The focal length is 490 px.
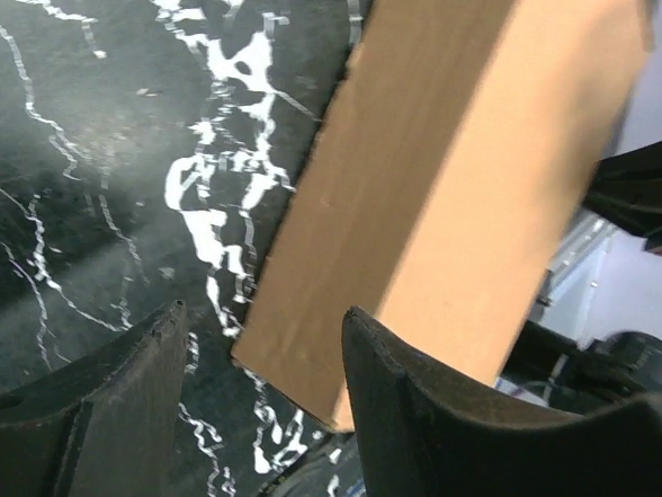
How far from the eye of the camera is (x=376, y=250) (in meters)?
0.20

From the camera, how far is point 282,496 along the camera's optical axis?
32.2cm

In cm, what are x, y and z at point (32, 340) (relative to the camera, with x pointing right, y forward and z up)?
(-10.3, 15.6, -3.2)

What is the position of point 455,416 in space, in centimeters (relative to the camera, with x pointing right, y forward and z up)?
(1.6, 6.4, -2.1)

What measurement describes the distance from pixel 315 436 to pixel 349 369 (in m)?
0.21

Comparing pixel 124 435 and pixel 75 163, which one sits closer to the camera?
pixel 124 435

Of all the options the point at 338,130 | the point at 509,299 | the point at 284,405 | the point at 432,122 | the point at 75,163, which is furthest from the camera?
the point at 509,299

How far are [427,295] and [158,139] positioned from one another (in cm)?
13.1

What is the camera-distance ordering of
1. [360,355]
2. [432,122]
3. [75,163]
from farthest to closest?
1. [432,122]
2. [75,163]
3. [360,355]

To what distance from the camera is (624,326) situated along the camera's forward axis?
73.4 centimetres

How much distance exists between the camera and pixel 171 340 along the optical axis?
0.392 ft

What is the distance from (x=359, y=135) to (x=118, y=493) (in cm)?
16.9

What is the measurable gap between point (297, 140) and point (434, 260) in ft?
0.26

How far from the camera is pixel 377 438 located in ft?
0.33

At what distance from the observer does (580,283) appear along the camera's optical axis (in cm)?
67.3

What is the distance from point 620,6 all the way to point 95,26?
0.26m

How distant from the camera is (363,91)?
0.22m

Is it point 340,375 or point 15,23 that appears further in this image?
point 340,375

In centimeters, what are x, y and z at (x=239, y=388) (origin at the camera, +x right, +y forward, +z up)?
(-4.8, 24.6, -7.2)

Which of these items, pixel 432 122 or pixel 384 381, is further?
pixel 432 122

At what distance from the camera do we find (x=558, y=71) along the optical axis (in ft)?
0.80

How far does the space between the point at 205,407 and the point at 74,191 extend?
0.13m

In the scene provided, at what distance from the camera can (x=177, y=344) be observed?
0.422 ft
